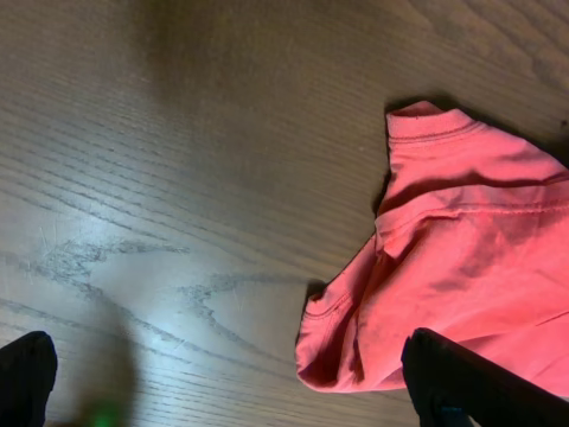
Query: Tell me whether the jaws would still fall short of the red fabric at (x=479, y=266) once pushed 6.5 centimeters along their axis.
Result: yep
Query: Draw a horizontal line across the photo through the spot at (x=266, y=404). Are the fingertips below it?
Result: nope
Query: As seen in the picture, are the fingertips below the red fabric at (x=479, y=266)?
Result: yep
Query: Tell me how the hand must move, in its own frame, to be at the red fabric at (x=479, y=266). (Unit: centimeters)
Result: right by 16.0, down by 6.5, forward by 13.5
